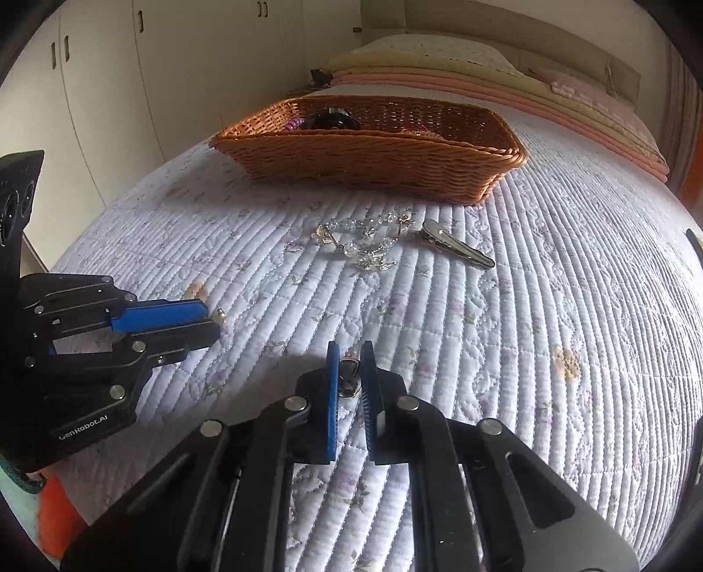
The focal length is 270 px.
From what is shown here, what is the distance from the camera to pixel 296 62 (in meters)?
1.440

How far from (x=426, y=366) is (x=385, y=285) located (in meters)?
0.056

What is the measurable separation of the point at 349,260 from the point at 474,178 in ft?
0.377

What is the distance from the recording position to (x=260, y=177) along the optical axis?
0.845ft

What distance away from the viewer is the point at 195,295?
0.160 meters

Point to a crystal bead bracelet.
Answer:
(365,242)

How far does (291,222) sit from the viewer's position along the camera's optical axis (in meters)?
0.207

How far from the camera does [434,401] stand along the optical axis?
11.0 centimetres

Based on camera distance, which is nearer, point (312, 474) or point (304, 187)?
point (312, 474)

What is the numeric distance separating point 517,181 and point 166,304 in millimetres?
351

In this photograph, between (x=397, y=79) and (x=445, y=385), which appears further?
(x=397, y=79)

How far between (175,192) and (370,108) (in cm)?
27.0

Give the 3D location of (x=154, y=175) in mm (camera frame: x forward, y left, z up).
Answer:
(346, 337, 190)

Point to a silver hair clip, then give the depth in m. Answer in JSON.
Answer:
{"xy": [457, 251], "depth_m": 0.171}

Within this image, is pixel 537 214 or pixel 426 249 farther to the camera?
pixel 537 214

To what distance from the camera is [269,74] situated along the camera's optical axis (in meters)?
1.281

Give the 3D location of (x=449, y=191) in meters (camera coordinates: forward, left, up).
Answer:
(0.202, -0.081, 0.078)

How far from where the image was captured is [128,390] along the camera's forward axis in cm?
7.5

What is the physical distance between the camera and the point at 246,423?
0.071 meters
